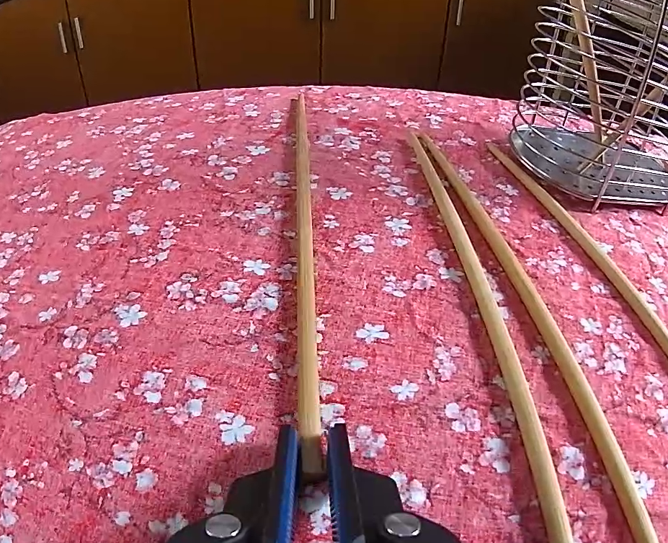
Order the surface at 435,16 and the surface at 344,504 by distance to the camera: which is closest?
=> The surface at 344,504.
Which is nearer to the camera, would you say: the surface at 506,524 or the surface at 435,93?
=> The surface at 506,524.
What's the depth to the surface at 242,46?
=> Around 1.172m.
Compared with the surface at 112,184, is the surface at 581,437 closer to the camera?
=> Yep.
